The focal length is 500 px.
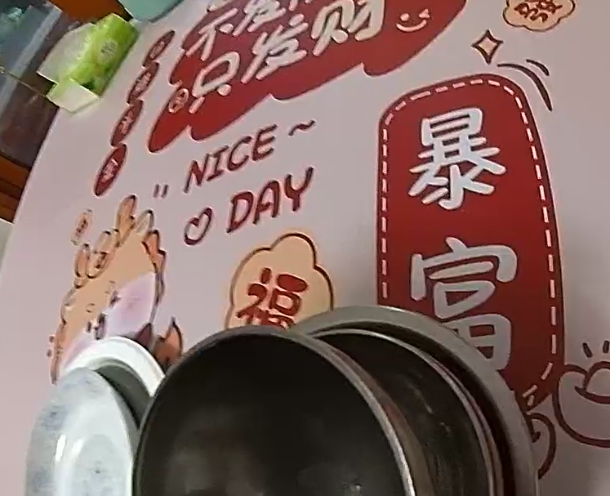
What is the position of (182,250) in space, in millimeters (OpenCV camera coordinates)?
(-95, -2, 381)

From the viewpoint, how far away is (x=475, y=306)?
22.8 cm

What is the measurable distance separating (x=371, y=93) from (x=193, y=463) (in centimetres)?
26.6

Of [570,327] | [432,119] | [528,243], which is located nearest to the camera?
[570,327]

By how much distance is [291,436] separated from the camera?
0.511ft

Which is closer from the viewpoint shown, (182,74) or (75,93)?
(182,74)

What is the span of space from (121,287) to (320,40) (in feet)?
0.87

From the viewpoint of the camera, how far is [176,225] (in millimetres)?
400

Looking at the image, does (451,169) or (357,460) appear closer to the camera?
(357,460)

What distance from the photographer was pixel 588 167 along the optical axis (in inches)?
8.90

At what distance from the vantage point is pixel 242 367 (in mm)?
158

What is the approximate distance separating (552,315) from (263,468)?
14.3 cm

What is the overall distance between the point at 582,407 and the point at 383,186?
168mm

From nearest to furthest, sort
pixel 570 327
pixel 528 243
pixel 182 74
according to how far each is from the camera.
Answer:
pixel 570 327 < pixel 528 243 < pixel 182 74

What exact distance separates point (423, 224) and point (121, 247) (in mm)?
293

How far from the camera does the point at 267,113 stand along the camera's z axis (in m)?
0.40

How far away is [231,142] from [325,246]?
15.8cm

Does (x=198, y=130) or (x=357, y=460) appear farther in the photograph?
(x=198, y=130)

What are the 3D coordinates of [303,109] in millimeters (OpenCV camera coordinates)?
(-5, -105, 371)

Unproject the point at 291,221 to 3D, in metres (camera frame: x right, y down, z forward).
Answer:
(-0.009, -0.017, 0.323)

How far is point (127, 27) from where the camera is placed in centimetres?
70.0

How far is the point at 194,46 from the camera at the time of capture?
21.78 inches

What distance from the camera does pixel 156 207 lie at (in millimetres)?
432
